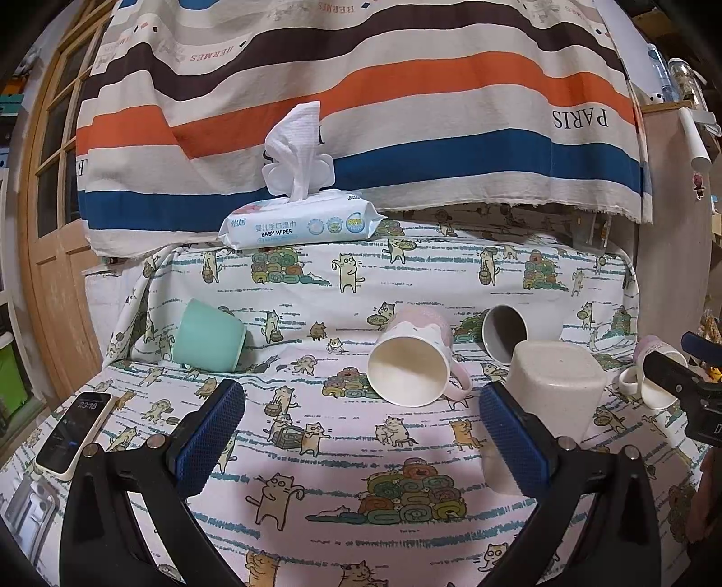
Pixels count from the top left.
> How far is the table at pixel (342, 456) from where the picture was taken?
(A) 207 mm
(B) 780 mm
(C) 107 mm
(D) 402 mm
(A)
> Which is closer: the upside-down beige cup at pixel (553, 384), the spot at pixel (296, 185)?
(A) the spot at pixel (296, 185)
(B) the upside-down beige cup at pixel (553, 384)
(B)
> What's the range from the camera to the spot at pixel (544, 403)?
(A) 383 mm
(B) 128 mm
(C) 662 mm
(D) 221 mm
(B)
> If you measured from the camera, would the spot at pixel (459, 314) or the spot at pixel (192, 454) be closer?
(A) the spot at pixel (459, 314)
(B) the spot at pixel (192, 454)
(B)
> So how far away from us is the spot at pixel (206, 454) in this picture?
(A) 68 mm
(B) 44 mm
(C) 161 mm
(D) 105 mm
(A)
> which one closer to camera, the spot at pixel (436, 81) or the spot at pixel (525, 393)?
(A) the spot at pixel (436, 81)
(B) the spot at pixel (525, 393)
(B)
